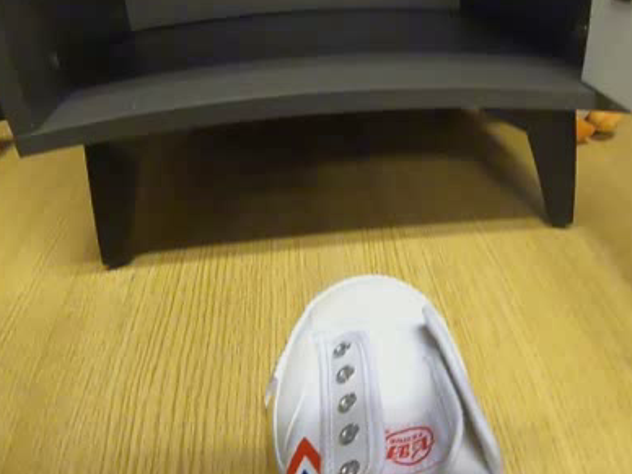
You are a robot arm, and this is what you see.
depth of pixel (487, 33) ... 16 inches
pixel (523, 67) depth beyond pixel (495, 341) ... 2 inches
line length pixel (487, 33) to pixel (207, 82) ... 10 inches
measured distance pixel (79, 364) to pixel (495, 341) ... 9 inches
